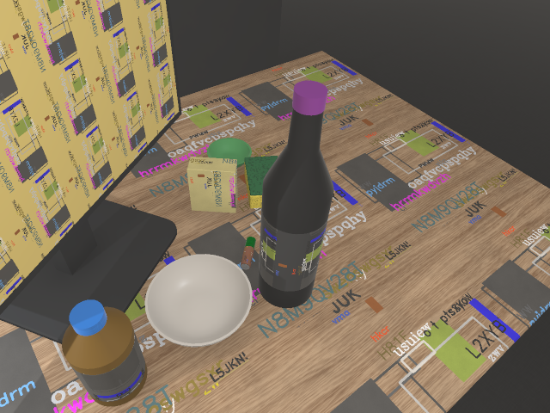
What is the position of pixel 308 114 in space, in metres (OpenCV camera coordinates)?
(0.029, -0.081, 0.380)

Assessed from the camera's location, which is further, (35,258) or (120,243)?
(120,243)

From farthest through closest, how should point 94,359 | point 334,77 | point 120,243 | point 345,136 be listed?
point 334,77 → point 345,136 → point 120,243 → point 94,359

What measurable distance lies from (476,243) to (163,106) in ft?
1.719

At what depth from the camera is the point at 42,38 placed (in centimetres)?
40.8

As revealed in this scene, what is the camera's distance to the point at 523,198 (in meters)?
0.744

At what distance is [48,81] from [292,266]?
0.321 m

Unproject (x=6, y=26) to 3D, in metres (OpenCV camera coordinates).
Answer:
(-0.229, -0.153, 0.369)

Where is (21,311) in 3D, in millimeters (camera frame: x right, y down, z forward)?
(-313, 129, 534)

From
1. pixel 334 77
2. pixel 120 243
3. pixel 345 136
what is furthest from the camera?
pixel 334 77

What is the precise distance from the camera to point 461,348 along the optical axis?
1.781ft

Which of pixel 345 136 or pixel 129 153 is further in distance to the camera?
pixel 345 136

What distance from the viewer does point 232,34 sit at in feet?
3.646

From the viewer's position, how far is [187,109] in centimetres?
87.2

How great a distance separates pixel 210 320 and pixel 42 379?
0.197 meters

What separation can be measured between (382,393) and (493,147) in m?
2.014

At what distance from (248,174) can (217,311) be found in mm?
235

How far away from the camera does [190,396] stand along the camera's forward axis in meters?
0.484

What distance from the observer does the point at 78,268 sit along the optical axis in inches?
22.90

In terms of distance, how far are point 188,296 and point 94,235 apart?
0.174 meters

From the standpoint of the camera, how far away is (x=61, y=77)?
1.459 ft

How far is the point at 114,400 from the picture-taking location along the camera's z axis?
461 millimetres

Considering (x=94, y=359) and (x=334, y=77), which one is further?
(x=334, y=77)
